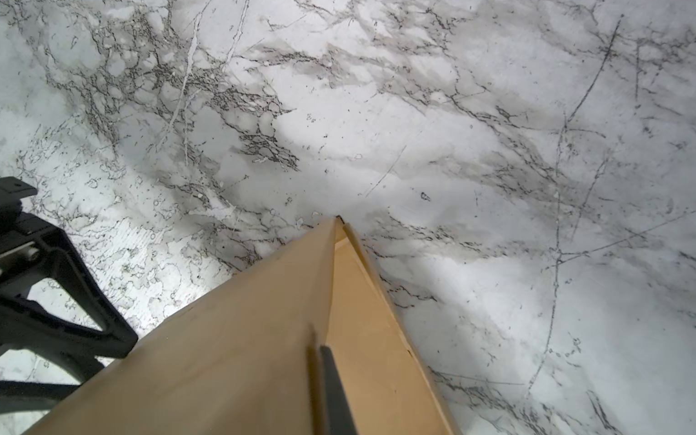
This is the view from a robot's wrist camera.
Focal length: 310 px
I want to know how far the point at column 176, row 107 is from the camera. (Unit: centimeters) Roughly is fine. 30 cm.
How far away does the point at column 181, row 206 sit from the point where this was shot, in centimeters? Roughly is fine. 28 cm.
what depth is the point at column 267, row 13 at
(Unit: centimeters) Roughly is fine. 31 cm.
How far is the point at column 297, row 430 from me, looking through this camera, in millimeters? 66 mm.
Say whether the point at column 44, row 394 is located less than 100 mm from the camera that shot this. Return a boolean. False
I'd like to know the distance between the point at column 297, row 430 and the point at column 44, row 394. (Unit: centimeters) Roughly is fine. 18 cm.
